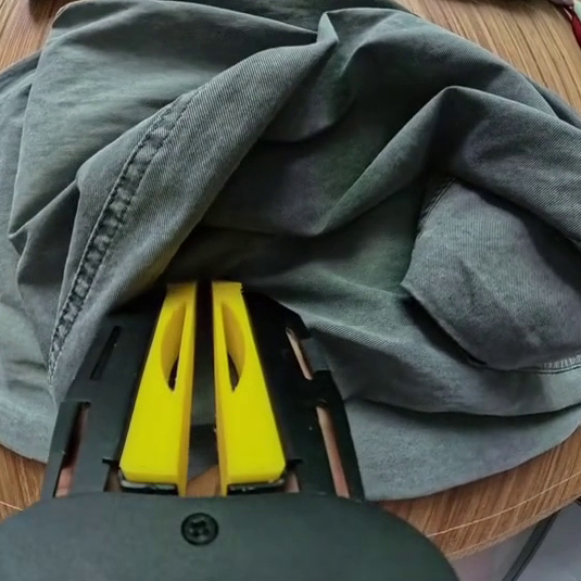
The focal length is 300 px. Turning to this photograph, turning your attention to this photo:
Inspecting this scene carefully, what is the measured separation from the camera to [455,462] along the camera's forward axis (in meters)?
0.18

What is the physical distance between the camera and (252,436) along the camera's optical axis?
0.07 m

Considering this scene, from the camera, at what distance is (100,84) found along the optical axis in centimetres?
14.7

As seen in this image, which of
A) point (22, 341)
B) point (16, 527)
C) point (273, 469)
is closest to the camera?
point (16, 527)

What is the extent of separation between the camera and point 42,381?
6.04 inches

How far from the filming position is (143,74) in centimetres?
15.5

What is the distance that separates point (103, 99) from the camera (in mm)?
146

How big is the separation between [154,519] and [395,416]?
7.09 inches

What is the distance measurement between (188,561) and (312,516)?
24mm

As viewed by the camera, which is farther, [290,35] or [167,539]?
[290,35]

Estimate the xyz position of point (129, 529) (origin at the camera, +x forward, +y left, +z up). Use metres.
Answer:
(0.038, 0.025, -0.042)

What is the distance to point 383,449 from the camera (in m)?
0.18

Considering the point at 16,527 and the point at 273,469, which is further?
the point at 273,469

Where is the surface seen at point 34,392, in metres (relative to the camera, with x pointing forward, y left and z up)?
(0.153, 0.175, -0.074)

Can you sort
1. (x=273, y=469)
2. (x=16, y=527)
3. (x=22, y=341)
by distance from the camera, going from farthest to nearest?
1. (x=22, y=341)
2. (x=273, y=469)
3. (x=16, y=527)

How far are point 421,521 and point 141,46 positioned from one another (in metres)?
0.42

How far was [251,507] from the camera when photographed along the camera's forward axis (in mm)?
48

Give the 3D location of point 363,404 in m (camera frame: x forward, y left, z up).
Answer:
(0.184, -0.048, -0.069)

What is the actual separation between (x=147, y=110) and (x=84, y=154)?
0.05m

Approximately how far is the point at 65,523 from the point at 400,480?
0.669 feet

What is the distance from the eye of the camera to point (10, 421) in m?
0.16

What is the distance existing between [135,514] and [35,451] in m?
0.23

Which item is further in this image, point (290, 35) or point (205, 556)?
point (290, 35)
